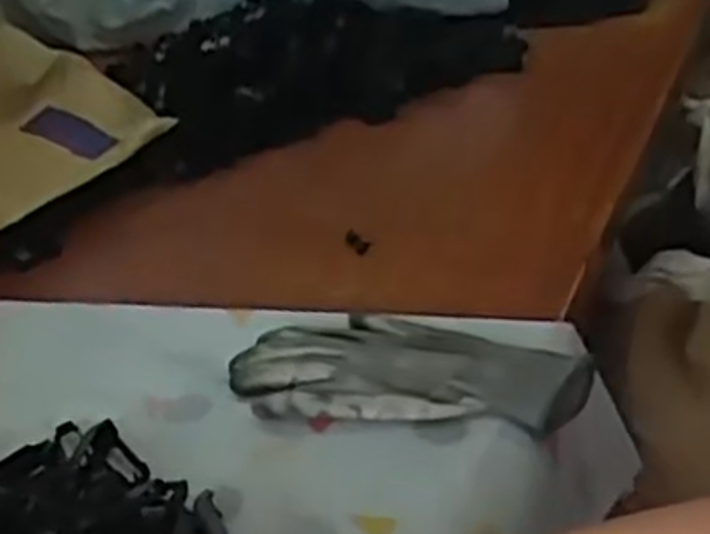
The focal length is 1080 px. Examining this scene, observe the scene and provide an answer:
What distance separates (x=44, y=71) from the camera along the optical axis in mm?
1076

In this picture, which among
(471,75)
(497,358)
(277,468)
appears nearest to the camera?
(277,468)

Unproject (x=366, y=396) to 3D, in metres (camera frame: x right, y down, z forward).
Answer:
(0.006, 0.078, 0.655)

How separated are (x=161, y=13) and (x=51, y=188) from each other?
0.694 metres

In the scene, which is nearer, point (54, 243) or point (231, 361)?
point (231, 361)

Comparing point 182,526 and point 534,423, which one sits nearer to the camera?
point 182,526

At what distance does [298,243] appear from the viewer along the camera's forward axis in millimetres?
879

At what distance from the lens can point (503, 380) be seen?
2.164 ft

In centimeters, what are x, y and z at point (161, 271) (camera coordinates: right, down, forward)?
(-16.3, 0.3, 90.0)

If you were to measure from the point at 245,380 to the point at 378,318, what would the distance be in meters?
0.105

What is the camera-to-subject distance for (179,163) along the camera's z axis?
3.588ft

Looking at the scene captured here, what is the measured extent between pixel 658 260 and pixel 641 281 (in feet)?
0.088

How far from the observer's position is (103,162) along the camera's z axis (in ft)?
3.404

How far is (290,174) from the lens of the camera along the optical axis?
47.72 inches

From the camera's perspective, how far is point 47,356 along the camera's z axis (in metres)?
0.734

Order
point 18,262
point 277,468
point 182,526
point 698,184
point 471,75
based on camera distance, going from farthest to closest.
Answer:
point 471,75, point 698,184, point 18,262, point 277,468, point 182,526

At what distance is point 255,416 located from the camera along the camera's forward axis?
658 millimetres

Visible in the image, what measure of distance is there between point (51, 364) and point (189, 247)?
0.637 ft

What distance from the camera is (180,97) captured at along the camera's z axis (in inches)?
45.45

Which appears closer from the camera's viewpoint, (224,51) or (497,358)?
(497,358)

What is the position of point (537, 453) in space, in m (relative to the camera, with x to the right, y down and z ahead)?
(0.105, 0.108, 0.633)

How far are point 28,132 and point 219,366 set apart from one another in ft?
1.479

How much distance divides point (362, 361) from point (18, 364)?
0.245 metres
